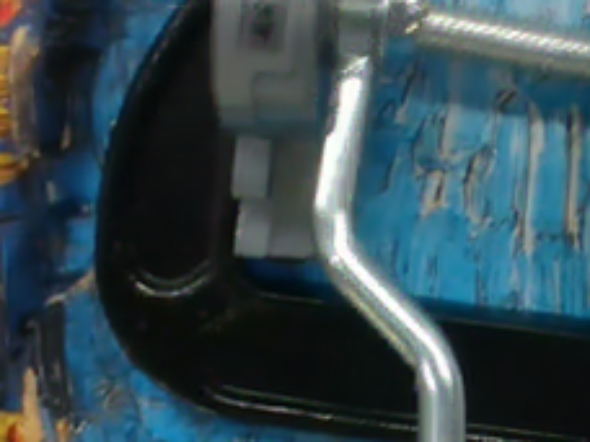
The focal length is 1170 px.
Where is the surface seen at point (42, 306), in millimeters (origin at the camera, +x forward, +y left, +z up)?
(399, 80, -28)

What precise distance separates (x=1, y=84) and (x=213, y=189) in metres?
0.07

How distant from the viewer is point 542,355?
37.6 cm

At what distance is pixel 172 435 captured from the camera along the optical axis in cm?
40.5

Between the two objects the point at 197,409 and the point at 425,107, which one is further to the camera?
the point at 197,409

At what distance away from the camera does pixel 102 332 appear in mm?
399

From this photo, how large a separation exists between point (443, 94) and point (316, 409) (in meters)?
0.11

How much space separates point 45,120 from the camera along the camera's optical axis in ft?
1.27

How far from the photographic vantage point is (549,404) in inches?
14.86

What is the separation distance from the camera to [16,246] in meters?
0.40

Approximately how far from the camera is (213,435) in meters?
0.40

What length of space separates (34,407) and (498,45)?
0.20 meters

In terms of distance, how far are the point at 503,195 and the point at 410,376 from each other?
66 millimetres

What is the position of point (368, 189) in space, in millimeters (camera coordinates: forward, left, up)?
(381, -24, 10)

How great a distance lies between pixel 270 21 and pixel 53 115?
11.2 centimetres

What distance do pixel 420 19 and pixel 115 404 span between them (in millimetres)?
167

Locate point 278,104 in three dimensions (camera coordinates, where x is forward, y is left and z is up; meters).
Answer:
(0.305, 0.004, 0.030)

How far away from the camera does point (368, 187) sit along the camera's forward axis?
0.38 m

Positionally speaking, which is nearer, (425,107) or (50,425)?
(425,107)

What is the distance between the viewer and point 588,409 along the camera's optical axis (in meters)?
0.38
